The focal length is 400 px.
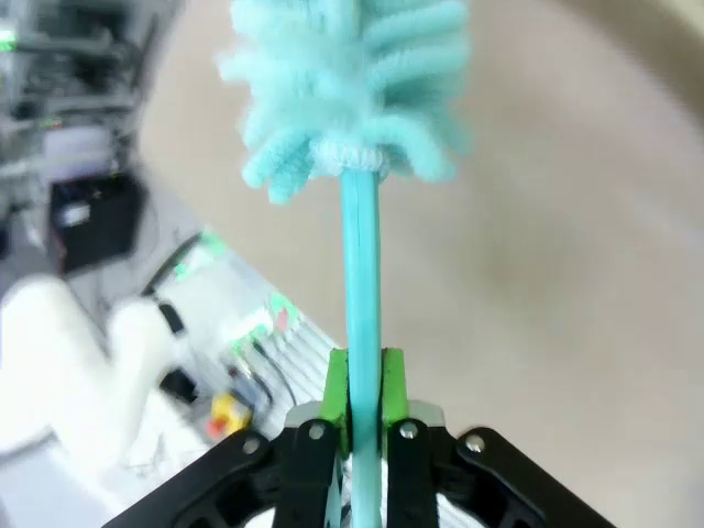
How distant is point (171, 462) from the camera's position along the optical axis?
77.5 centimetres

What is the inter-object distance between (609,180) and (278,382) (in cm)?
62.5

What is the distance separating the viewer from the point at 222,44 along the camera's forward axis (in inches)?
15.38

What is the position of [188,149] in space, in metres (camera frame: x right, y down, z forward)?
(-0.206, -0.155, 0.458)

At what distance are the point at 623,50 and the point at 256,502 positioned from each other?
0.365m

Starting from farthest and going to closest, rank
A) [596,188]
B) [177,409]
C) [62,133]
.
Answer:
[62,133]
[177,409]
[596,188]

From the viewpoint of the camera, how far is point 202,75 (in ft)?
1.364

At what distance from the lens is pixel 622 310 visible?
11.42 inches

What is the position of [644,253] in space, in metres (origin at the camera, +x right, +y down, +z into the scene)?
(0.245, -0.015, 0.269)

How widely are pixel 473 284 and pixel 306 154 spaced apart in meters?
0.268

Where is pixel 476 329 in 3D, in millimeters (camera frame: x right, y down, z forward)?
(118, 55, 360)

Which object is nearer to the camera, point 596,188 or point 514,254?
point 596,188

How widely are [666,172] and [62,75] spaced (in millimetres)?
2042

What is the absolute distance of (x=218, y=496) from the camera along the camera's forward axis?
80mm

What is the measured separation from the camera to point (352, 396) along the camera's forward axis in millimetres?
116

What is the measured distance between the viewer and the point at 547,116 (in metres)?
0.276

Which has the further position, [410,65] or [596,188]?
[596,188]

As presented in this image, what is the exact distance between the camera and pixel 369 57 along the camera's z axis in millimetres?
102

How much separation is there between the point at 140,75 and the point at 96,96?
239 millimetres

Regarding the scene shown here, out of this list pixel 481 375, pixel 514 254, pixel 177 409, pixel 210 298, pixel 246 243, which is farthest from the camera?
pixel 177 409

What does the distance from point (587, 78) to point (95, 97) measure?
6.515 ft

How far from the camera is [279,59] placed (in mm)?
105

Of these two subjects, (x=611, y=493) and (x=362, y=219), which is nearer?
(x=362, y=219)
